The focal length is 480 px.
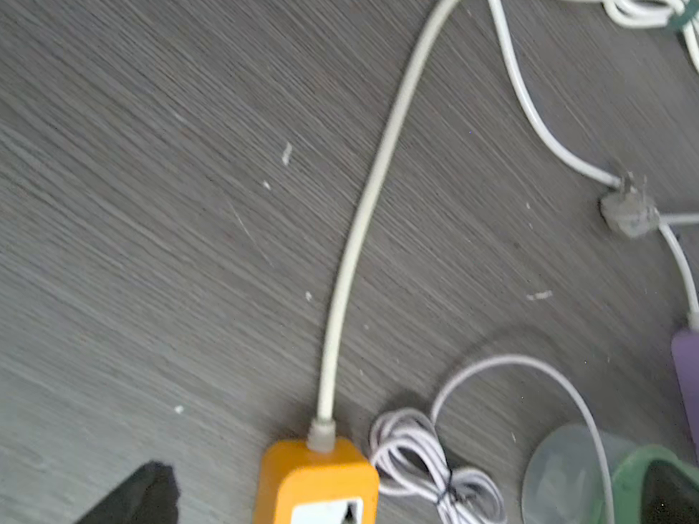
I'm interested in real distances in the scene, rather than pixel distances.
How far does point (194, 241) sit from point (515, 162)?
0.197m

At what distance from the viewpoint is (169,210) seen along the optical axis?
8.62 inches

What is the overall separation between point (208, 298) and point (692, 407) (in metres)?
0.380

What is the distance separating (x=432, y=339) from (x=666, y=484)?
19.3cm

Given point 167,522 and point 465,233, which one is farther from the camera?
point 465,233

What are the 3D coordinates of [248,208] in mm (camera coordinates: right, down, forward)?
(-47, -25, 233)

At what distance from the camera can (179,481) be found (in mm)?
228

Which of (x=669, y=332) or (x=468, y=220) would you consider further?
(x=669, y=332)

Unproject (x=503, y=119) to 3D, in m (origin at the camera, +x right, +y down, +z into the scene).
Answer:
(0.099, -0.086, 0.293)

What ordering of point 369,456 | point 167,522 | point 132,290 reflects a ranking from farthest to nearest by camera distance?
point 369,456
point 132,290
point 167,522

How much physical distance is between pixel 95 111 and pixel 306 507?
180 millimetres

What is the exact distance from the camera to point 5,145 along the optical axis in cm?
19.4

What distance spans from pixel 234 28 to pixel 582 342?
28.5 centimetres

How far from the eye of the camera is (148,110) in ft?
0.699

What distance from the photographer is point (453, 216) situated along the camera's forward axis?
280 millimetres

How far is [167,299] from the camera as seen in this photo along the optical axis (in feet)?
0.726

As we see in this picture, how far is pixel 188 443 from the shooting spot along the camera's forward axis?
0.750 ft

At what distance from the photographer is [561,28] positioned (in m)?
0.310

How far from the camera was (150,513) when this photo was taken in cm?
9.6

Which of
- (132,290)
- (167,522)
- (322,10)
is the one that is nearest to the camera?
(167,522)

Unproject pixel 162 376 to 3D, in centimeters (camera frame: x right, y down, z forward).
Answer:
(-7.9, 4.5, 22.2)

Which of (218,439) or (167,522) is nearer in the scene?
(167,522)

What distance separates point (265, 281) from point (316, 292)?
26 millimetres
